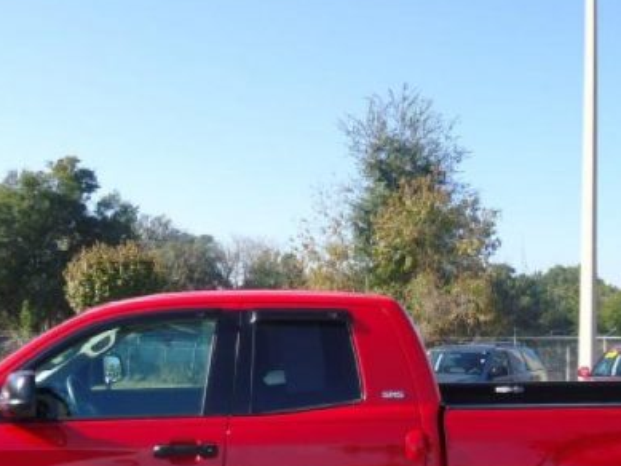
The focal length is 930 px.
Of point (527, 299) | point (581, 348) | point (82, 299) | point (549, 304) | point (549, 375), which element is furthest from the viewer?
point (549, 304)

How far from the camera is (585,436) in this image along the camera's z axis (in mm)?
4322

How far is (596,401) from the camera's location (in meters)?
5.50

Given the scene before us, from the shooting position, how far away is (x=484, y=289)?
28820 mm

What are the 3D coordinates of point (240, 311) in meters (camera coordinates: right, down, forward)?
(-0.35, 0.39, 4.62)

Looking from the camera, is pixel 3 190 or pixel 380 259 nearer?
pixel 380 259

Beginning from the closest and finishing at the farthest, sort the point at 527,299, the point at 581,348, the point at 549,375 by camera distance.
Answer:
1. the point at 581,348
2. the point at 549,375
3. the point at 527,299

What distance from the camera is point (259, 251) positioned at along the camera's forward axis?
181 feet

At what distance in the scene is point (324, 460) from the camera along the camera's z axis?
165 inches

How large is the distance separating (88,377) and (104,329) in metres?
0.27

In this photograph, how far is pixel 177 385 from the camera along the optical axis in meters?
4.50

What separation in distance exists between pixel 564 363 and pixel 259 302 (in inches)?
1000

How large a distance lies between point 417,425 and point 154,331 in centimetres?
138

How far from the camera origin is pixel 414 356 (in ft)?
14.9

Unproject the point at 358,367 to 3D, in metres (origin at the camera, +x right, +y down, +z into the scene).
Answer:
(0.23, 0.65, 4.48)

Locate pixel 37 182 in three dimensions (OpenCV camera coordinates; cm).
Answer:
(-1295, -234, 4462)

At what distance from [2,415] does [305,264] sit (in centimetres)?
2867

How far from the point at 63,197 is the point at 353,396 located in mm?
42555

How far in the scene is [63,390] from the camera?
14.9 feet

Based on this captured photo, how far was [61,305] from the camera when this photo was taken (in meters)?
43.3

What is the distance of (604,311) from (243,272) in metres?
31.6

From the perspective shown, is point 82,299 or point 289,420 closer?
point 289,420

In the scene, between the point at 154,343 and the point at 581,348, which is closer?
the point at 154,343
